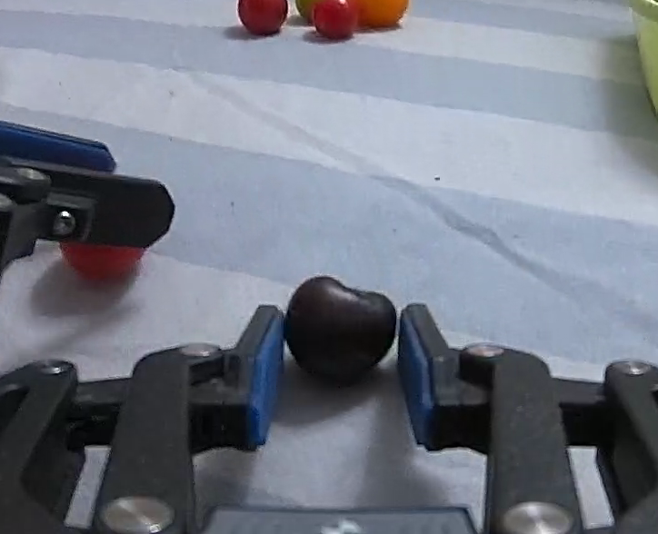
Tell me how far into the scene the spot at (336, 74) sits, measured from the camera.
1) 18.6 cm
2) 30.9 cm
2)
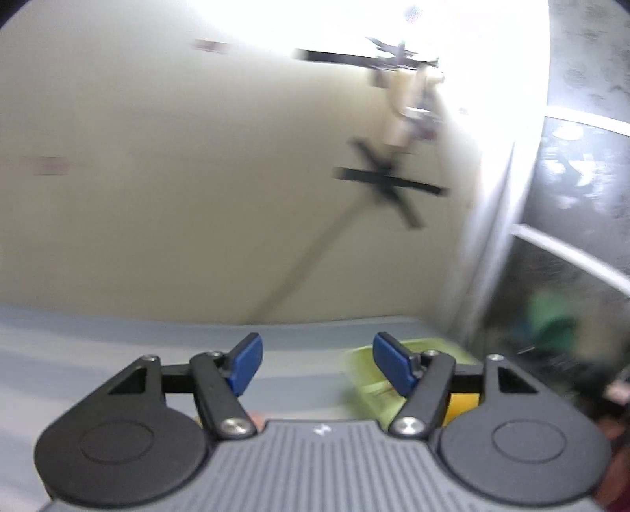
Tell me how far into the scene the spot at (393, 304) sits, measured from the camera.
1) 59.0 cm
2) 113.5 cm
1)
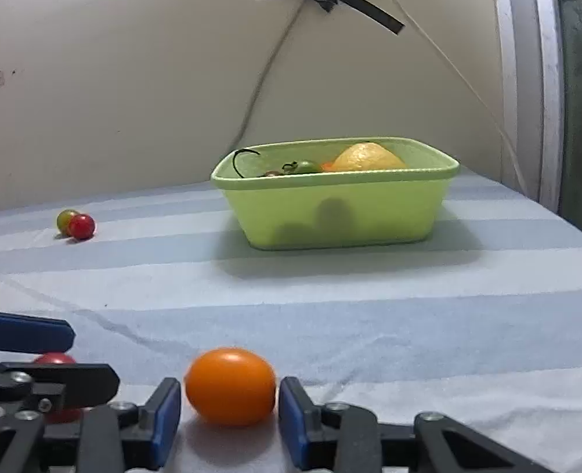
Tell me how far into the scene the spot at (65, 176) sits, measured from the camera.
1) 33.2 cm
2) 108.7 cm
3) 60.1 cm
3)
